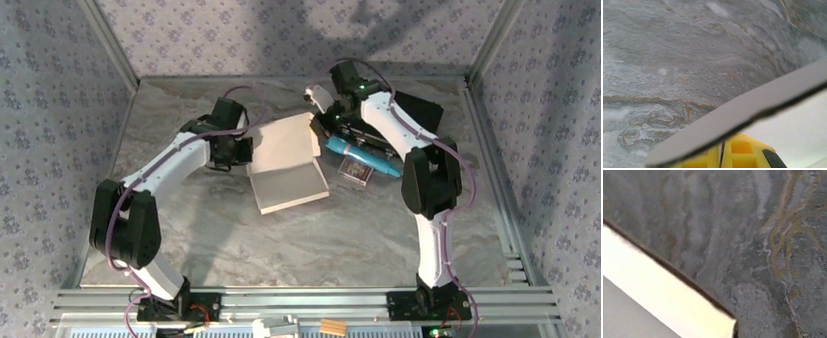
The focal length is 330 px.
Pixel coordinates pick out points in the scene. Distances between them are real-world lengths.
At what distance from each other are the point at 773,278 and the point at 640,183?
12.2cm

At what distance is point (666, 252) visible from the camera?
236 mm

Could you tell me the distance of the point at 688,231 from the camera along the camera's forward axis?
0.769 ft

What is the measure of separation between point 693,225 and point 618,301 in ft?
0.244

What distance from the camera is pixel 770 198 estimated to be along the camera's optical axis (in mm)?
223

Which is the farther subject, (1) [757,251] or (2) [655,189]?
(2) [655,189]

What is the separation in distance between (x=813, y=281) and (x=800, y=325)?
29mm

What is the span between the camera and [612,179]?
0.255m

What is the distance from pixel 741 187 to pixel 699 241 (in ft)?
0.160

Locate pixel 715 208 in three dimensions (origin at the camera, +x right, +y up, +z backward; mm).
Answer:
(0, 32, -232)

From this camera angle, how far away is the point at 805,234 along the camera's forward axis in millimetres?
214

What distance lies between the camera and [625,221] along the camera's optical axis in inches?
9.76

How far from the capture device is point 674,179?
0.795 ft

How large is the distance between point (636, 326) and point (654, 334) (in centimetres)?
1.4

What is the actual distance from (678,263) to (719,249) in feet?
0.100

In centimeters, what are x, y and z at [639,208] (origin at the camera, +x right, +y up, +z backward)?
(-5.6, 3.4, -24.6)

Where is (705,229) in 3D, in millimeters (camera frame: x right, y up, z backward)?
(-6, 17, -231)

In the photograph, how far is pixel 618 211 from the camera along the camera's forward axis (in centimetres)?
25.0

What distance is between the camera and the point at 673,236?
0.776 ft
